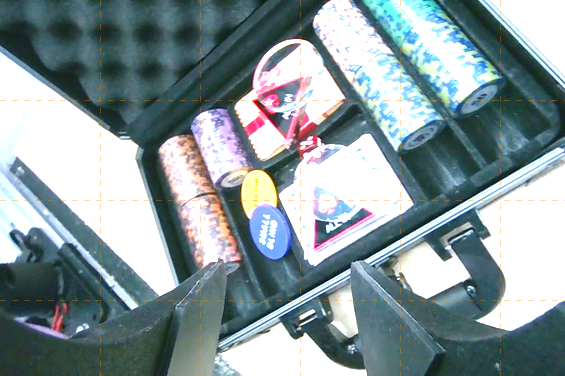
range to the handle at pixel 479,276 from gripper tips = 15.4 cm
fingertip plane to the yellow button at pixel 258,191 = 14.9 cm
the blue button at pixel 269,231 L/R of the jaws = Left
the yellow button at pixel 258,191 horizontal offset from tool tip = 2.7 cm left
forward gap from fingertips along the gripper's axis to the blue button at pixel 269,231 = 11.8 cm
